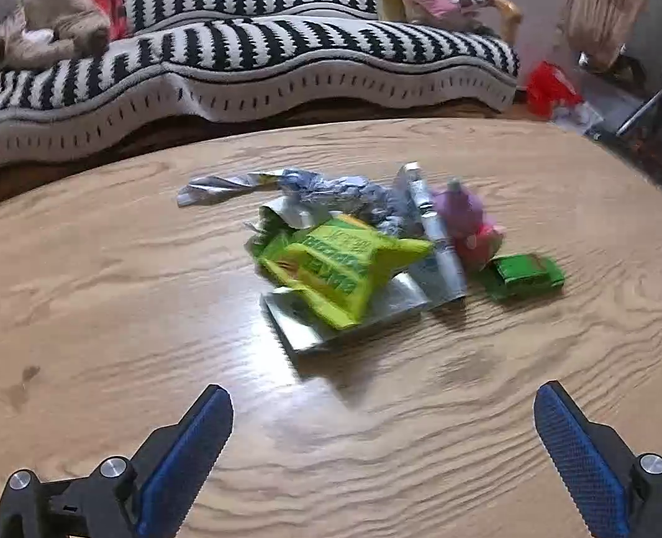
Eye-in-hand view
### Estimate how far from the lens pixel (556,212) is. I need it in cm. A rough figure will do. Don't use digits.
thirty-eight centimetres

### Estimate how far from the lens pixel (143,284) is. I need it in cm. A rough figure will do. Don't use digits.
twenty-seven centimetres

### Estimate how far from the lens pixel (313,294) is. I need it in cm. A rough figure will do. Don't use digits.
twenty-three centimetres

